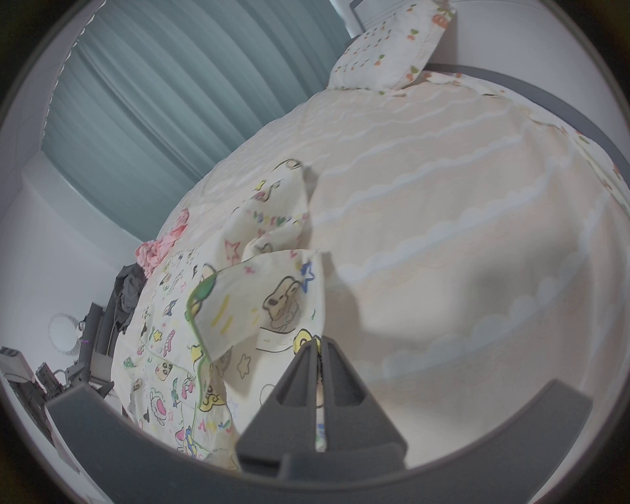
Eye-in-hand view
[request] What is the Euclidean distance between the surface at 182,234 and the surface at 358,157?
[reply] 628 millimetres
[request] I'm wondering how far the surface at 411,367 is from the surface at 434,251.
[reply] 82 millimetres
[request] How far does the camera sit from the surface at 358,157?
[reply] 215 millimetres
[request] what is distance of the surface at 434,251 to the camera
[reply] 110 millimetres
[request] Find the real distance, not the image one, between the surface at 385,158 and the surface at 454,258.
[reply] 154 millimetres
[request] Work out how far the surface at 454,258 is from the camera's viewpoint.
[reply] 100 millimetres
